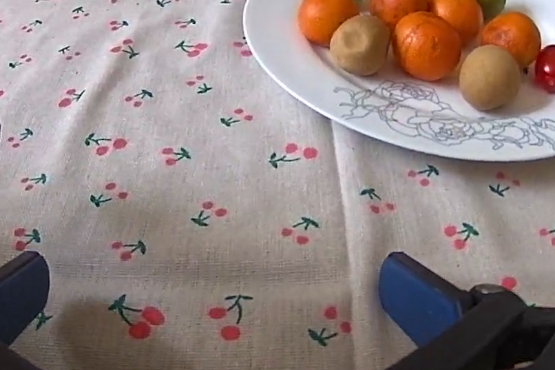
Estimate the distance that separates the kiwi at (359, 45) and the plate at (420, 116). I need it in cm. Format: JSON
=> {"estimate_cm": 4.1}
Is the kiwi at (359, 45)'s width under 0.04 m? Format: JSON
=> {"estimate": true}
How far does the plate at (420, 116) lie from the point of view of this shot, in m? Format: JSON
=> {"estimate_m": 0.195}
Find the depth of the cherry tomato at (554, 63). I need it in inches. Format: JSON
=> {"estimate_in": 7.9}
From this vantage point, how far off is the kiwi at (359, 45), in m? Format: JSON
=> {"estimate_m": 0.211}
